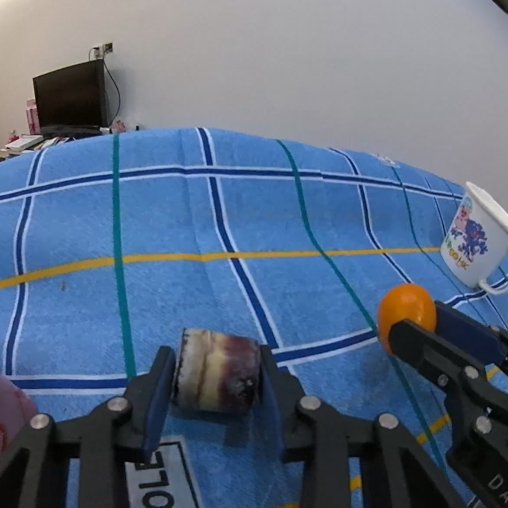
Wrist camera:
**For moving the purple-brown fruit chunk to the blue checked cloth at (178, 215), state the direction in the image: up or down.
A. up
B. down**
A

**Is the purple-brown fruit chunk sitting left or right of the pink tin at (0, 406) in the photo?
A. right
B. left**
A

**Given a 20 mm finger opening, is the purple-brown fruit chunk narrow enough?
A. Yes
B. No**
B

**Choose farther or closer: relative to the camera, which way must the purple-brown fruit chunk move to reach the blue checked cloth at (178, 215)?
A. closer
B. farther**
B

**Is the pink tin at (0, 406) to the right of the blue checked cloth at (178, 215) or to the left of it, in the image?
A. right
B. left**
B

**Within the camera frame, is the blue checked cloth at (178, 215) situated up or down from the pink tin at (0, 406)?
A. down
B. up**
B

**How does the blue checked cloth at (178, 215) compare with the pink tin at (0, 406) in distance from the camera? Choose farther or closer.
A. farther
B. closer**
A

